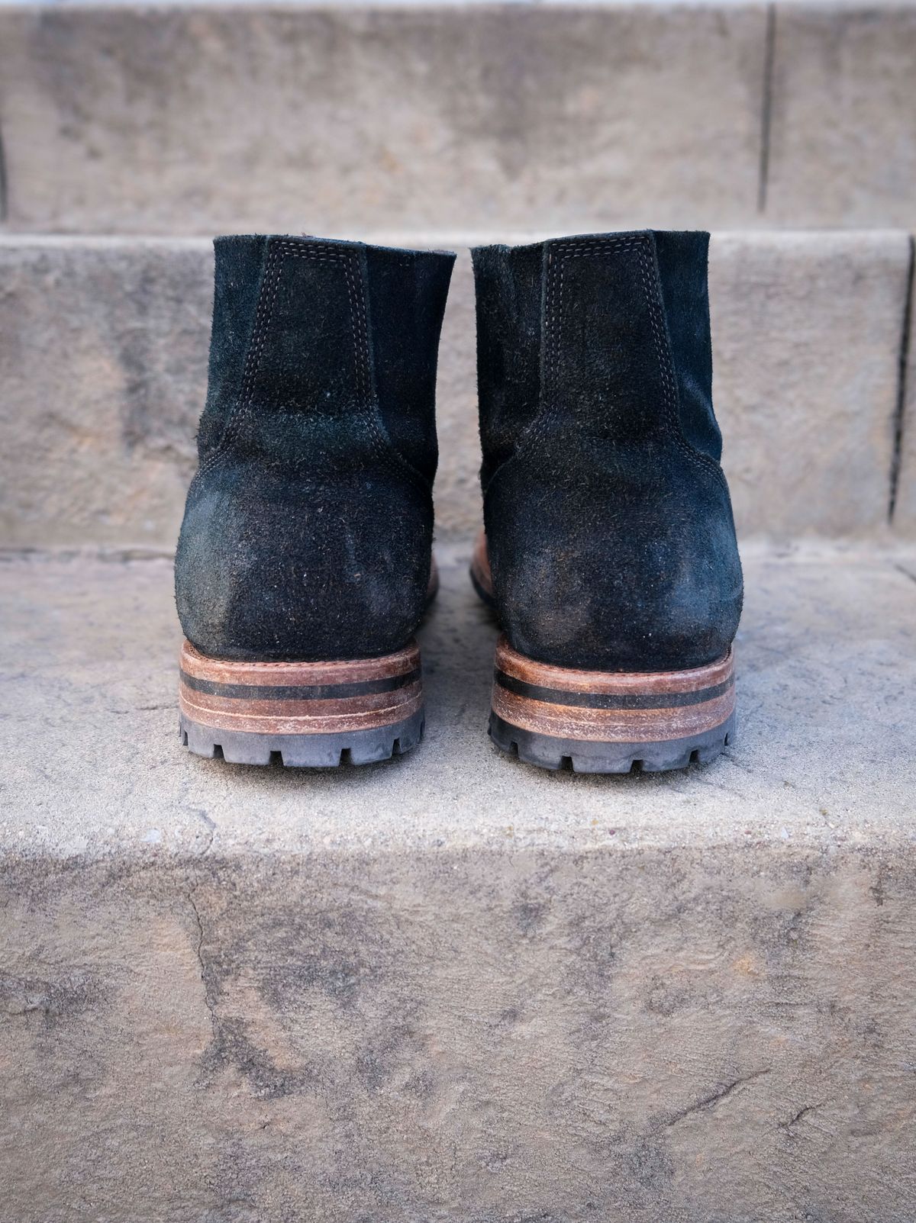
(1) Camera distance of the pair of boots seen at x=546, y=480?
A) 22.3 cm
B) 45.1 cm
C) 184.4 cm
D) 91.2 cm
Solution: B)
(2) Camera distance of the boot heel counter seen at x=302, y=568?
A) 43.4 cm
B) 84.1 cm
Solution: A)
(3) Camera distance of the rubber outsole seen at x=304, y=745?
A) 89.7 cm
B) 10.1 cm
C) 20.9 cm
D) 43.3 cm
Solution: D)
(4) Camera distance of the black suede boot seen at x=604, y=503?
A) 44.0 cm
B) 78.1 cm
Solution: A)
